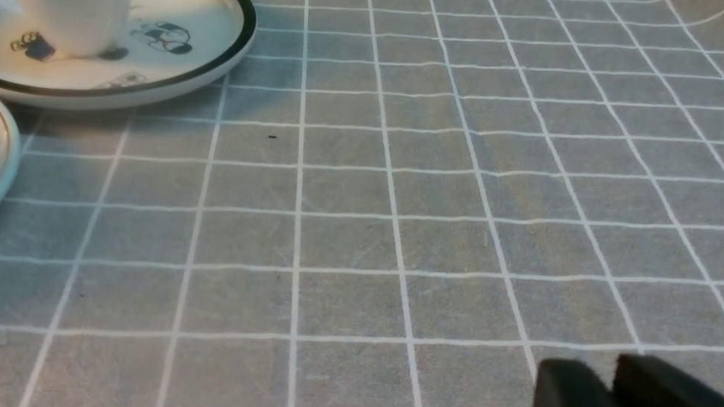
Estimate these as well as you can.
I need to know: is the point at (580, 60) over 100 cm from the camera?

no

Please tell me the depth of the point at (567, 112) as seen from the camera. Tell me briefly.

Somewhere near 43.7 cm.

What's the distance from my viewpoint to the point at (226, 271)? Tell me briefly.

I'd say 30.8 cm.

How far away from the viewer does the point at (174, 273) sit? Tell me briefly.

Roughly 30.5 cm from the viewpoint.

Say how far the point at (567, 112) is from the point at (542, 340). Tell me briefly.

They're about 19.3 cm apart.

